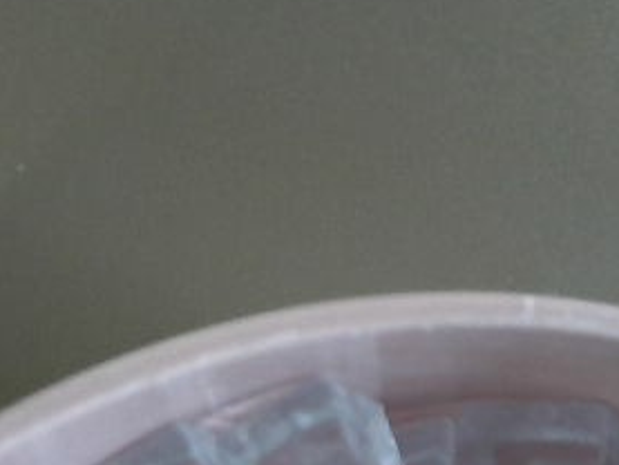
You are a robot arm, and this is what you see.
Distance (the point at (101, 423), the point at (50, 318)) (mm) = 94
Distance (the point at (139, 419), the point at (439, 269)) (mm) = 100
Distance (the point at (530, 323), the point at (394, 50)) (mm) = 117
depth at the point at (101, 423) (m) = 0.116
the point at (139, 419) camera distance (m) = 0.125
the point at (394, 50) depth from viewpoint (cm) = 21.6
